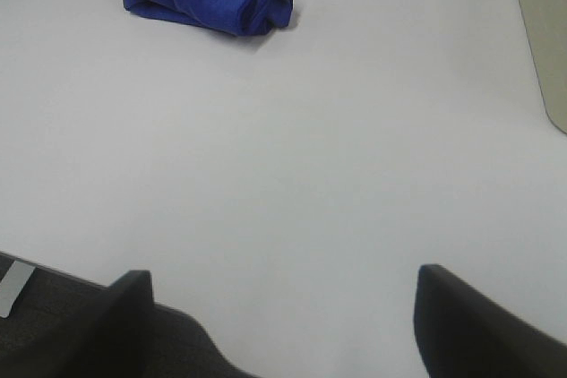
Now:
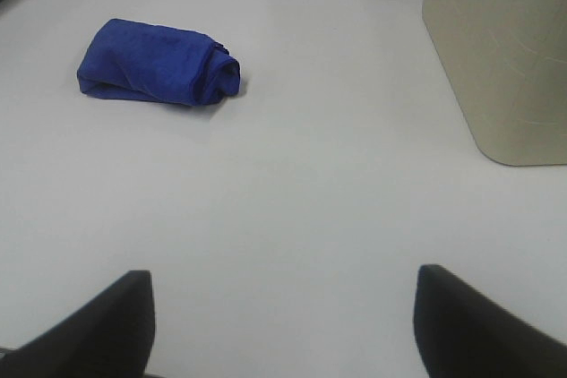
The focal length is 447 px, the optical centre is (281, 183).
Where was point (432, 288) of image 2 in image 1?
on the gripper
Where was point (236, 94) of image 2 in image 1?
[286, 26]
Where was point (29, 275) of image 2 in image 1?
[63, 195]
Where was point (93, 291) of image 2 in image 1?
[123, 219]
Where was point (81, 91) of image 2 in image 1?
[125, 8]
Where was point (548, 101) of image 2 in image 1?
out of view
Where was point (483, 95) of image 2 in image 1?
[565, 55]
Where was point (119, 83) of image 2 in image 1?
[164, 3]
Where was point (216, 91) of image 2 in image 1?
[264, 21]
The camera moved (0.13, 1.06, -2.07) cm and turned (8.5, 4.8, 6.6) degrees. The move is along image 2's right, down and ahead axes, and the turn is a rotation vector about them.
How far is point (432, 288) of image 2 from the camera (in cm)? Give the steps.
In image 1: it moves with the camera, so can't triangulate
Depth ≈ 10.7 cm
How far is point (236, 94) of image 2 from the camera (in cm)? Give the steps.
In image 1: (286, 26)
Lens distortion: small
Corrected for the turn = (286, 26) rotated by (-8.5, -4.8, -6.6) degrees = (235, 99)
Disparity in y = 99 - 94 = 5 px, too small to triangulate
Depth ≈ 50.2 cm
